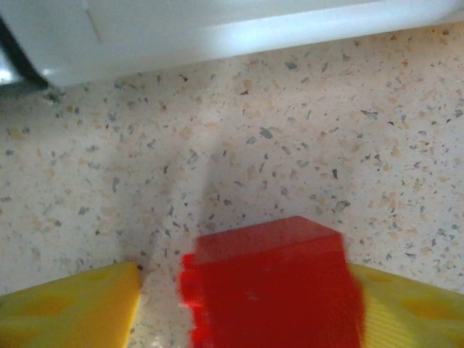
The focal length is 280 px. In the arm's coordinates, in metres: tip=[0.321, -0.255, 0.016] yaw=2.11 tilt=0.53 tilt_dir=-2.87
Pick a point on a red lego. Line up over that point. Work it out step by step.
Red lego: at (271, 284)
Where the gripper would land: (235, 277)
Error right in the picture ≈ 0.005 m
Error up in the picture ≈ 0.006 m (as if seen from straight overhead; perspective puts the point's pixel below the landing spot)
Picture right, in the arm's axes = (cos(yaw), sin(yaw)) = (cos(2.11), sin(2.11)) = (-0.513, 0.858)
Picture up, in the arm's axes = (-sin(yaw), cos(yaw)) = (-0.858, -0.513)
Move = error right × picture right + error up × picture up = 0.005 × (-0.513, 0.858) + 0.006 × (-0.858, -0.513) = (-0.008, 0.001) m
Target = tip + move = (0.321, -0.255) + (-0.008, 0.001) = (0.313, -0.254) m
Length of the move = √((-0.008)² + 0.001²) = 0.008 m
Lined up before moving (within 0.02 m)? 0.008 < 0.02, so yes
